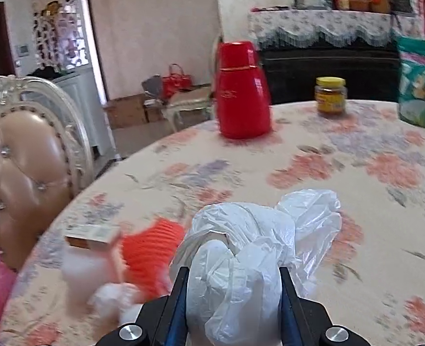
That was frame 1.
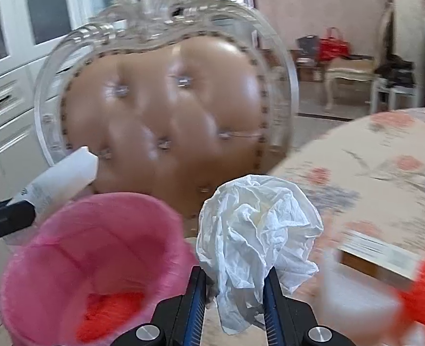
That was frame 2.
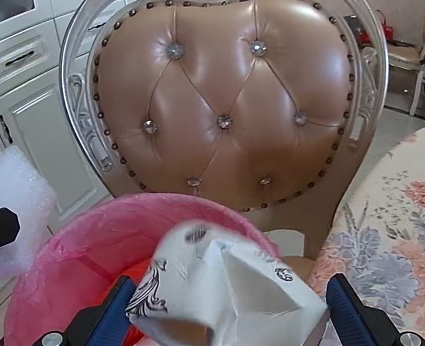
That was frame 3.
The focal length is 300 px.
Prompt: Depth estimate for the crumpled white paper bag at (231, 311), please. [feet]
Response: 0.3ft

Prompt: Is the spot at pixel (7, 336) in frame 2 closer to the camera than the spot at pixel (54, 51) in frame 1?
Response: yes

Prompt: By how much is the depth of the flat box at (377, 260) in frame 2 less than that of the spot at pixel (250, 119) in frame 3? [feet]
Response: 0.8ft

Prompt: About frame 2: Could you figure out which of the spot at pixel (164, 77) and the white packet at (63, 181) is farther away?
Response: the spot at pixel (164, 77)

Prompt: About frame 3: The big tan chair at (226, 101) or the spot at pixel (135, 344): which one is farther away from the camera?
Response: the big tan chair at (226, 101)

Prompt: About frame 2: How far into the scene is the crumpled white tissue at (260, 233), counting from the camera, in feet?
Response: 0.4ft

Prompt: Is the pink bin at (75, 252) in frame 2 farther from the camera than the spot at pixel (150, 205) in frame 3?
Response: yes

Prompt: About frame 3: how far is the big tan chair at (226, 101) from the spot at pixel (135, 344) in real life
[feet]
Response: 1.2ft

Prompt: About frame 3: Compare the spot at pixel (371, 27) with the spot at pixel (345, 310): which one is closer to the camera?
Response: the spot at pixel (345, 310)

